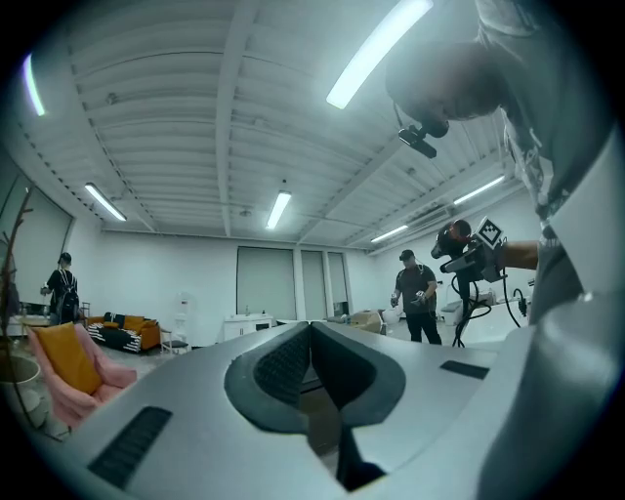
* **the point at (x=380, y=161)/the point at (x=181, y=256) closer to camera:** The point at (x=380, y=161).
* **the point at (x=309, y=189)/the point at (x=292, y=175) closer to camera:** The point at (x=292, y=175).
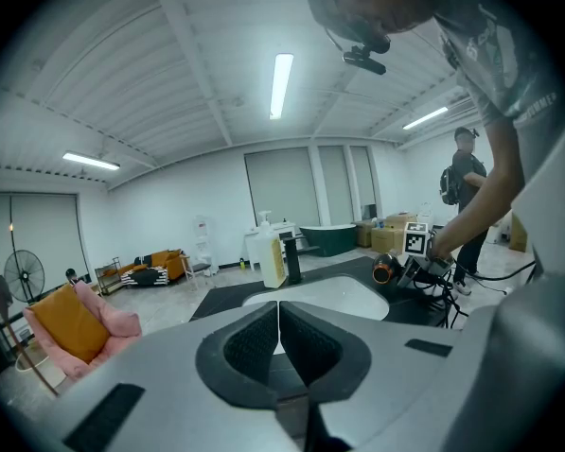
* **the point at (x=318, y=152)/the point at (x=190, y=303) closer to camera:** The point at (x=190, y=303).
